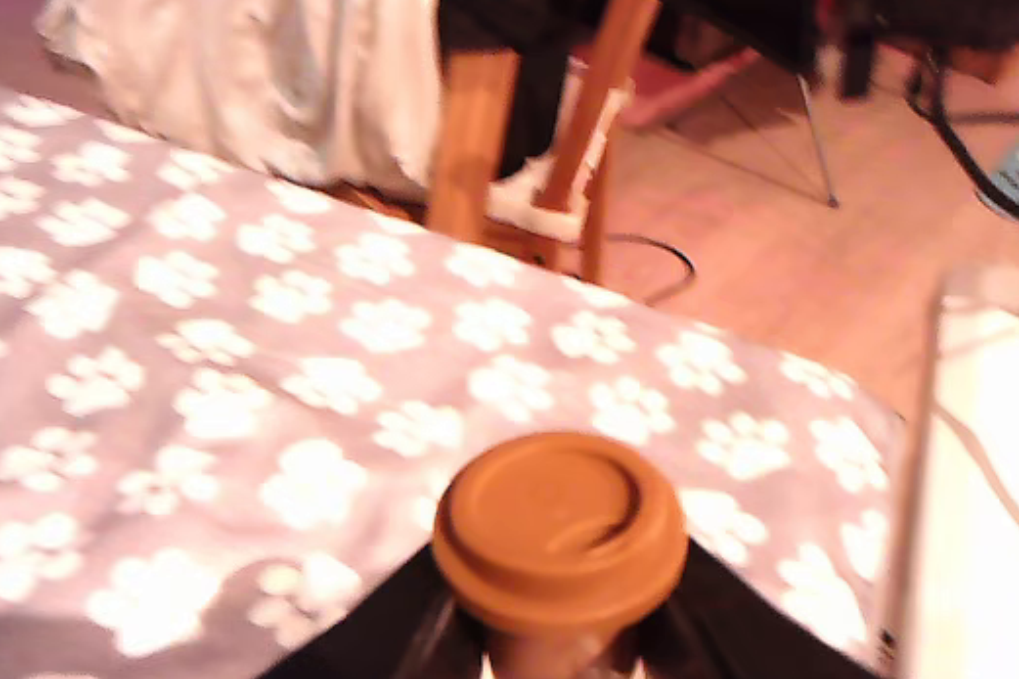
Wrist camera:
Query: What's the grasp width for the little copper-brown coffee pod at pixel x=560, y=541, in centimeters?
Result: 2.8 cm or so.
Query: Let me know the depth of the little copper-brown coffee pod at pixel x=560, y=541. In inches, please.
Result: About 4.0 in.
